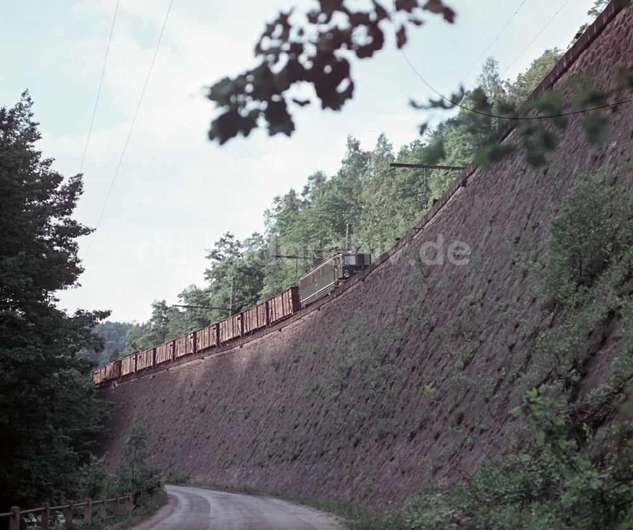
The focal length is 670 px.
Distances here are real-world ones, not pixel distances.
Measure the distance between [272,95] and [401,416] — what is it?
51.5 ft

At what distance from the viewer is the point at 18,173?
2106 cm

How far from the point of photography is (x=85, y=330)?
2539cm

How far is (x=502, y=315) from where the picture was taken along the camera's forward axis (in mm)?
14773

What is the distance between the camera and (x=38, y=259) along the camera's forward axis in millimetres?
20250

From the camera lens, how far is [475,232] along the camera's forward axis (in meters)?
19.1

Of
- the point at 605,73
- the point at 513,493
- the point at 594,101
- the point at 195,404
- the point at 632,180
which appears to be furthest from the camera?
the point at 195,404

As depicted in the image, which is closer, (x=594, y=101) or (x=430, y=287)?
(x=594, y=101)

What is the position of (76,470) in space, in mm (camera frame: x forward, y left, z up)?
(20406, 7284, -6219)

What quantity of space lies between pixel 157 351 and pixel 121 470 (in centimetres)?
3042

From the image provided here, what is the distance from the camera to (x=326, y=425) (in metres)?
24.6

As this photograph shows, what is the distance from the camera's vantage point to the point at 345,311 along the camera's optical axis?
2905 centimetres

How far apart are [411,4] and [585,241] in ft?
30.2

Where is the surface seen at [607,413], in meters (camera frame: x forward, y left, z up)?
(8.99, -3.89, -1.99)

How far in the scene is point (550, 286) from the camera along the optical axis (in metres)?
12.4

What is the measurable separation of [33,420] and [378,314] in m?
12.1

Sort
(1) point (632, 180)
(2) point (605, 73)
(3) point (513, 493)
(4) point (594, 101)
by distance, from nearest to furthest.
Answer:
(4) point (594, 101) < (3) point (513, 493) < (1) point (632, 180) < (2) point (605, 73)

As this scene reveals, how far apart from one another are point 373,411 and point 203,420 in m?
23.8

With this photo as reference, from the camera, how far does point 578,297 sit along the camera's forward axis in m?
11.4

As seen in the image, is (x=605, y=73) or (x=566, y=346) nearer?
(x=566, y=346)

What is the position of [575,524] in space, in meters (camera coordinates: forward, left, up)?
(6.97, -2.68, -2.69)

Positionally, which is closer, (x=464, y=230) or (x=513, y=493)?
(x=513, y=493)

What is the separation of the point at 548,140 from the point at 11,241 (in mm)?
19394
